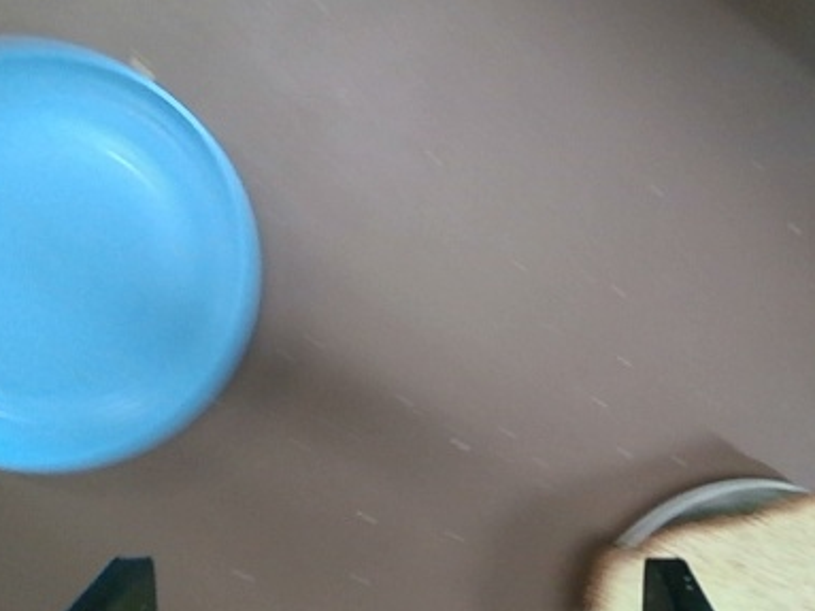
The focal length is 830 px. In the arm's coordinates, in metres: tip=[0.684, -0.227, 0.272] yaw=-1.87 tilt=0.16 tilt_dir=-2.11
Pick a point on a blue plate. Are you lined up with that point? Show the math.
Blue plate: pixel (24, 237)
Going straight down, the gripper lands at: (352, 316)
Error right in the picture ≈ -0.157 m
Error up in the picture ≈ 0.048 m
Picture right, in the arm's axes = (cos(yaw), sin(yaw)) = (cos(-1.87), sin(-1.87)) = (-0.295, -0.956)
Picture up, in the arm's axes = (-sin(yaw), cos(yaw)) = (0.956, -0.295)
Move = error right × picture right + error up × picture up = -0.157 × (-0.295, -0.956) + 0.048 × (0.956, -0.295) = (0.092, 0.136) m
New position = tip + move = (0.684, -0.227) + (0.092, 0.136) = (0.776, -0.091) m
Distance to move = √(0.092² + 0.136²) = 0.164 m
Lined up (within 0.02 m)? 0.164 ≥ 0.02, so no
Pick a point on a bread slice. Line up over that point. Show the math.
Bread slice: pixel (771, 567)
Going straight down, the gripper lands at: (352, 316)
Error right in the picture ≈ 0.216 m
Error up in the picture ≈ -0.136 m
Picture right, in the arm's axes = (cos(yaw), sin(yaw)) = (cos(-1.87), sin(-1.87)) = (-0.295, -0.956)
Picture up, in the arm's axes = (-sin(yaw), cos(yaw)) = (0.956, -0.295)
Move = error right × picture right + error up × picture up = 0.216 × (-0.295, -0.956) + (-0.136) × (0.956, -0.295) = (-0.194, -0.166) m
New position = tip + move = (0.684, -0.227) + (-0.194, -0.166) = (0.490, -0.393) m
Distance to move = √((-0.194)² + (-0.166)²) = 0.255 m
Lined up before moving (within 0.02 m)? 0.255 ≥ 0.02, so no
